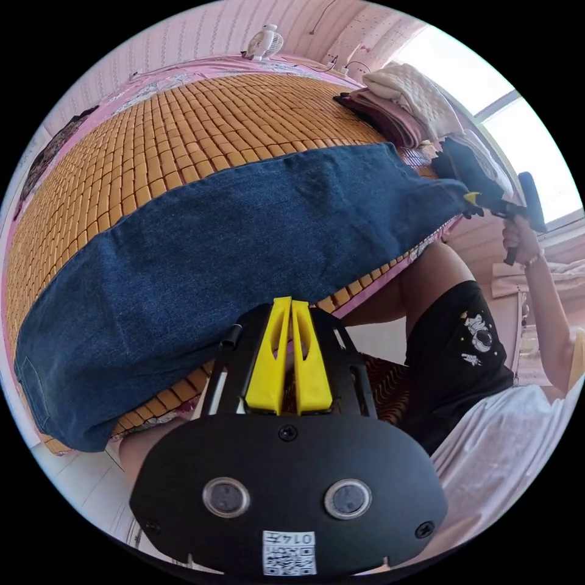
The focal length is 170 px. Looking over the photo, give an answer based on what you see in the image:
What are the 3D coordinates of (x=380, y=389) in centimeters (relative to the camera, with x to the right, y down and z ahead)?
(17.0, 17.9, 28.7)

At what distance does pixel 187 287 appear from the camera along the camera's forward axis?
13.5 centimetres

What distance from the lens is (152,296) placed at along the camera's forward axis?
12.4 centimetres

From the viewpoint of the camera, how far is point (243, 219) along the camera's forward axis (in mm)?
159

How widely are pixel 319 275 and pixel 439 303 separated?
23.8cm

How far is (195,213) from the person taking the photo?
148 millimetres

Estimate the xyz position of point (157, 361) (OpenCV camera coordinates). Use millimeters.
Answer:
(-122, 56, 118)

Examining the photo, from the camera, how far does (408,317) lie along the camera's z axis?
31.6cm

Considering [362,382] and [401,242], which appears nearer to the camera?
[362,382]

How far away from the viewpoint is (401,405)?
226mm

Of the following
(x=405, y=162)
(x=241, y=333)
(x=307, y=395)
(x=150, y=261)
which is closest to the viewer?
(x=307, y=395)

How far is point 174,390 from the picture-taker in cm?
13.6

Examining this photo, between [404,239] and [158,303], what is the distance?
0.33 meters

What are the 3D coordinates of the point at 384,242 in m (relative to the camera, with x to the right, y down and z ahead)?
(0.127, -0.078, 0.214)

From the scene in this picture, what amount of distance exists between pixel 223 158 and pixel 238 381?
0.27m

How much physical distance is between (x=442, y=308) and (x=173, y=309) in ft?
1.22

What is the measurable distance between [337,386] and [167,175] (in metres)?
0.29

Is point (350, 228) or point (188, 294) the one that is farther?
point (350, 228)

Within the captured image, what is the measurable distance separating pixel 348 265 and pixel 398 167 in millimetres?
311

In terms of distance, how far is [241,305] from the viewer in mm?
148

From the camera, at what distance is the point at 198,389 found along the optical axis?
0.474 feet

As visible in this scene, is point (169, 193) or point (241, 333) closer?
point (241, 333)

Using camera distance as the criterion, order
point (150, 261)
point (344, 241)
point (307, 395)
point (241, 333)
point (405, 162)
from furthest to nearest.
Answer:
point (405, 162), point (344, 241), point (150, 261), point (241, 333), point (307, 395)
